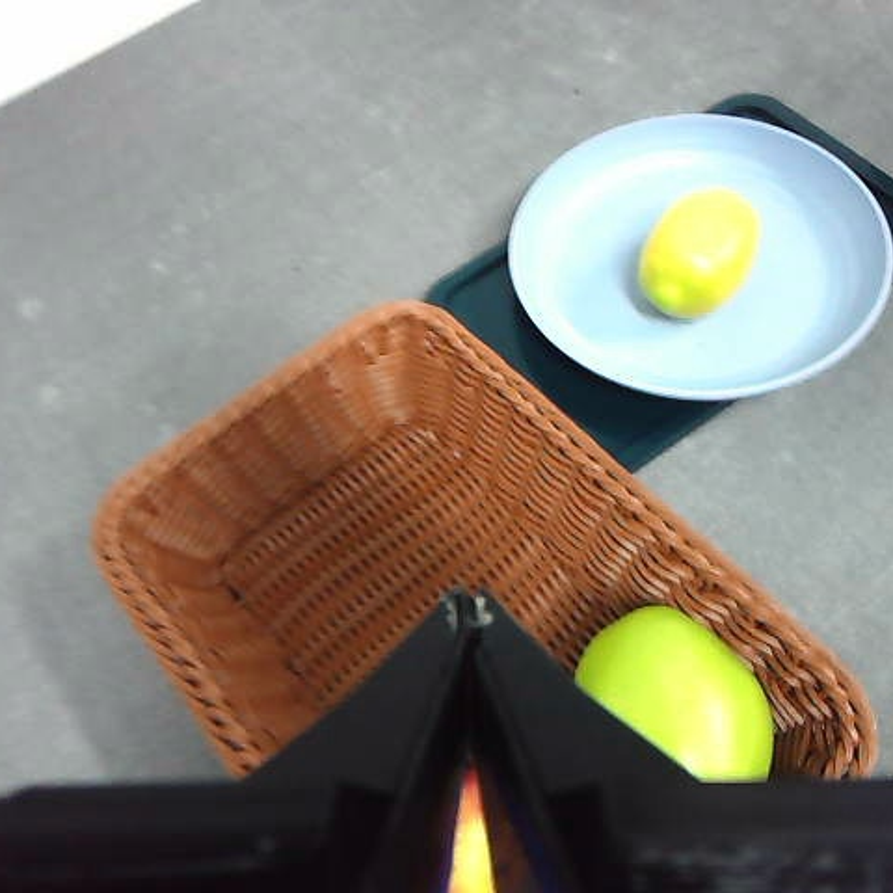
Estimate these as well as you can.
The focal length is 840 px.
**Give your best guess for how wide the lemon at (700,252) is.
1) 0.11 m
2) 0.07 m
3) 0.16 m
4) 0.05 m**
2

**How much distance separates the camera from the lemon at (700,252)?
1) 0.61 m
2) 0.43 m
3) 0.87 m**
2

**How far off is the basket at (363,505) from the plate at (826,279)?
1) 0.14 m
2) 0.56 m
3) 0.28 m
4) 0.07 m**
3

